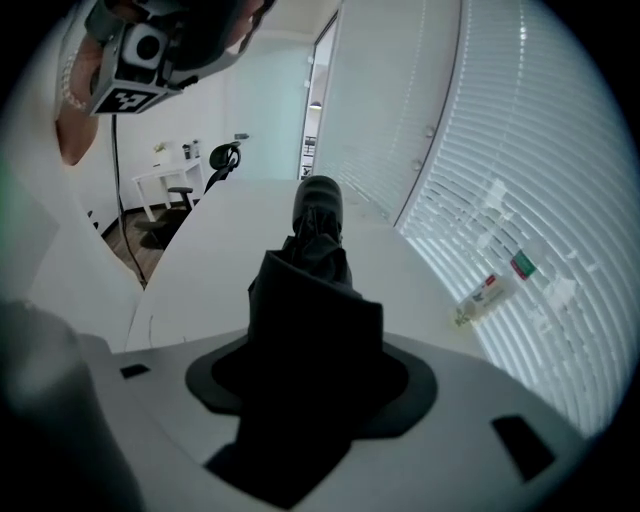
Depth to the point at (373, 159), please. 57.1 centimeters.
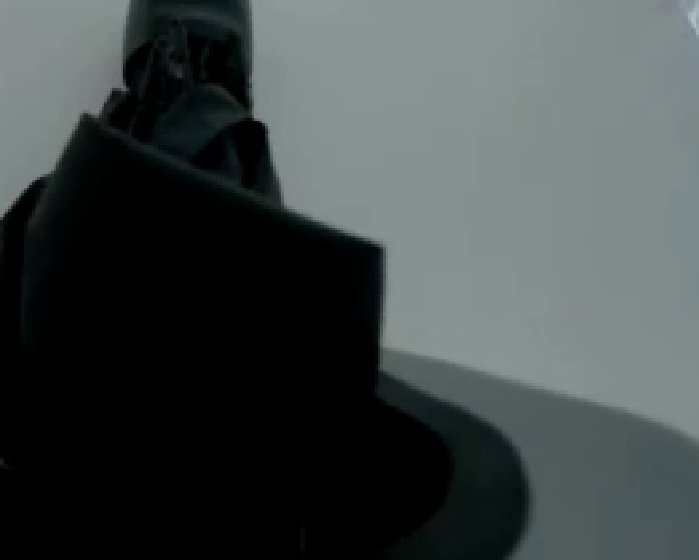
Depth to the point at (376, 25), please. 15.6 centimeters.
